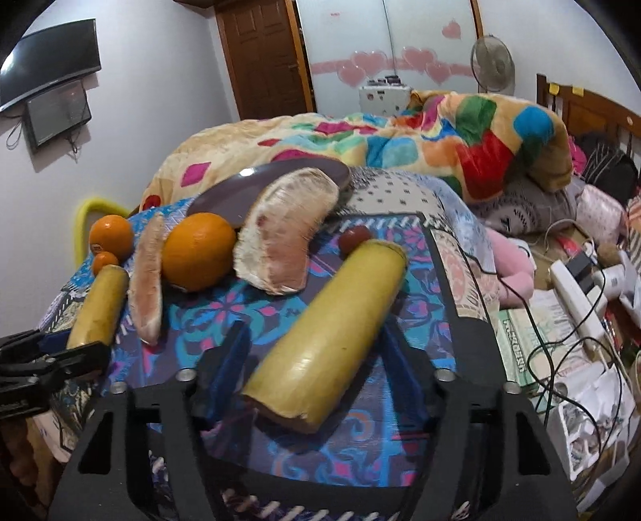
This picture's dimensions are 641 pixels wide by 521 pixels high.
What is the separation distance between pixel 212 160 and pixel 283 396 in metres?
0.675

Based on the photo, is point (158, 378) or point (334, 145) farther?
point (334, 145)

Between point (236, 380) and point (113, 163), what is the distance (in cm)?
161.7

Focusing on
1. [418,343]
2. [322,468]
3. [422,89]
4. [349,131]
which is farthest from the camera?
[422,89]

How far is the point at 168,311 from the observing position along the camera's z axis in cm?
15.9

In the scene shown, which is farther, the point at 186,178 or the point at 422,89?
the point at 422,89

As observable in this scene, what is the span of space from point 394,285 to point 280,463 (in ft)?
0.323

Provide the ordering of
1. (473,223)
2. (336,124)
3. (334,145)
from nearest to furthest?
(473,223) < (334,145) < (336,124)

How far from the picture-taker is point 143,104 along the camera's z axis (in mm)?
1144

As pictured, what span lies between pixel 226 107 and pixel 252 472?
9.859 ft

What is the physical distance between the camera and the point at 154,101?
4.086 feet

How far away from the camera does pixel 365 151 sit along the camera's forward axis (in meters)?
0.487

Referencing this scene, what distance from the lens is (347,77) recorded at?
152.7cm

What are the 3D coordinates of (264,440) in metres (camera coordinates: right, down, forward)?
(-0.021, 0.076, 0.087)

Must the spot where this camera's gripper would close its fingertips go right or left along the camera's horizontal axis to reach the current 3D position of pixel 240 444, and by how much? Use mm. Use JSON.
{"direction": "left", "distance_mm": 33}

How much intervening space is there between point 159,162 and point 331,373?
1912mm

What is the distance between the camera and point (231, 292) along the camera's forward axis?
0.546 feet

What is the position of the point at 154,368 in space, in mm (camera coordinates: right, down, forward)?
(-97, 63, 120)

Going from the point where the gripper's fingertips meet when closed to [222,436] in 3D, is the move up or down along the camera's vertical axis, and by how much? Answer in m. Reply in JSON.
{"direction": "down", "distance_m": 0.042}

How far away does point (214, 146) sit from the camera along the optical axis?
0.671 meters

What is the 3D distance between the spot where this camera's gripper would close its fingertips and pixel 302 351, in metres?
0.041

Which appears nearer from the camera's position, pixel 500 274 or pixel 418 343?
pixel 418 343

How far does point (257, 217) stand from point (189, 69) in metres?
2.482

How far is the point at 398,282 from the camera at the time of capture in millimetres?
122

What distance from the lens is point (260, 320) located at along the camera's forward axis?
5.70 inches

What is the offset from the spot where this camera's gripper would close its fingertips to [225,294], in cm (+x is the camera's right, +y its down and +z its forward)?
(-6.2, -1.6, 3.6)

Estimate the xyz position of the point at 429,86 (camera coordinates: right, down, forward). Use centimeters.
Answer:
(91.1, -140.2, 140.9)
